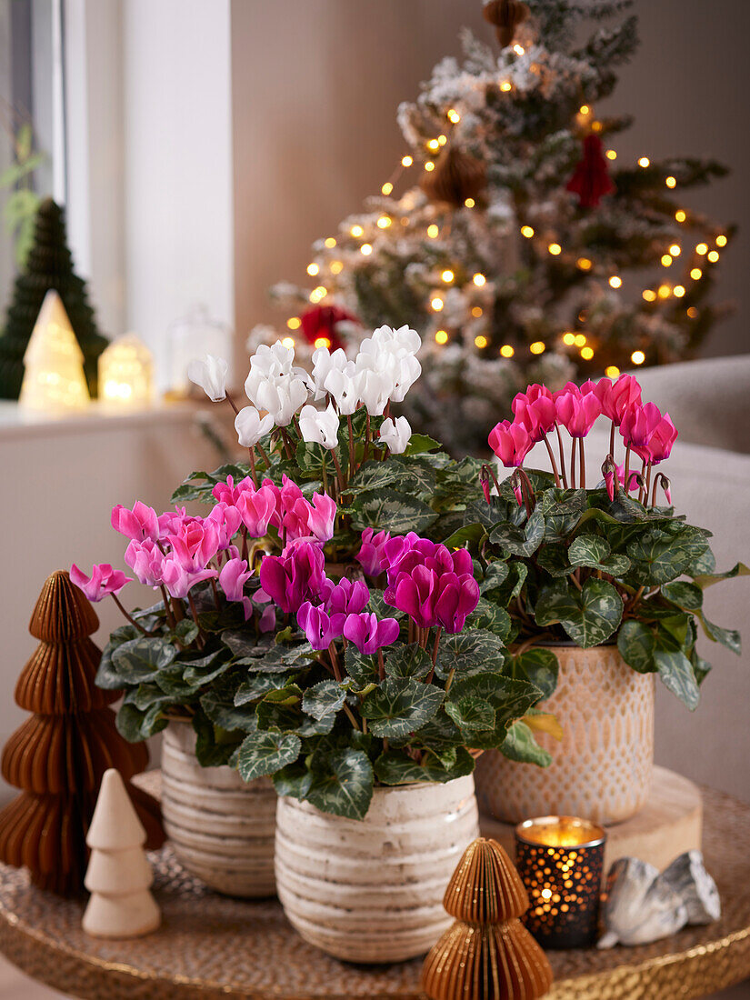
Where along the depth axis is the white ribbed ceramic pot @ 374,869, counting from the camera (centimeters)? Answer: 109.4 cm.
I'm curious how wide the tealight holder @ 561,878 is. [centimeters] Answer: 5.3 cm.
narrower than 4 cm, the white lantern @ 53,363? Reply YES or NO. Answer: NO.
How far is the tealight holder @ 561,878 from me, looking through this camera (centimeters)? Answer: 115.2 cm.
